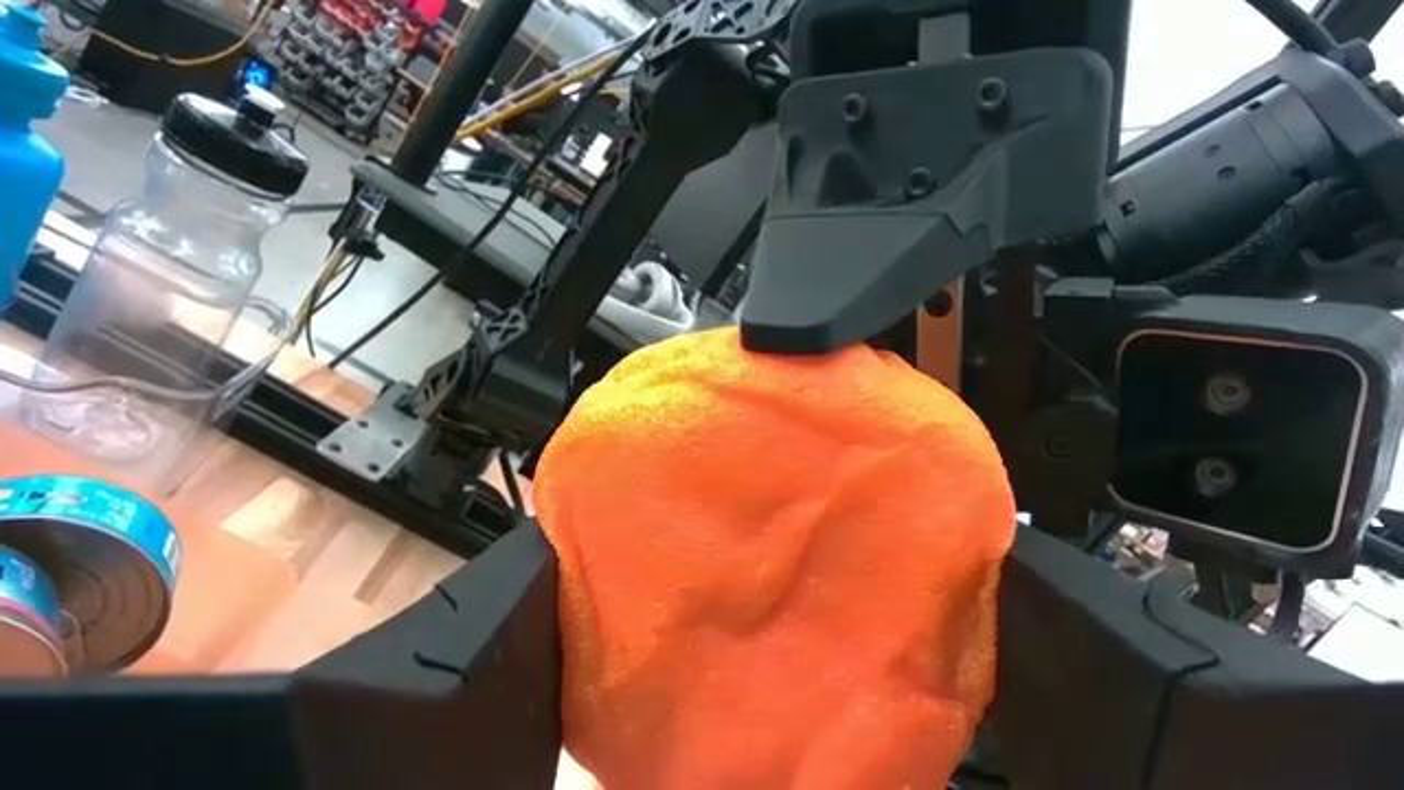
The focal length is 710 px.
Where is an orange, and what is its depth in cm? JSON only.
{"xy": [766, 547], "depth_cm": 8.1}
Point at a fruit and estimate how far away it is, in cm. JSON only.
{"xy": [597, 626], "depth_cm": 8.3}
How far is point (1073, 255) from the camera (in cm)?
20.4
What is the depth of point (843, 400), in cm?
8.1
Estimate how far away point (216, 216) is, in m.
0.376
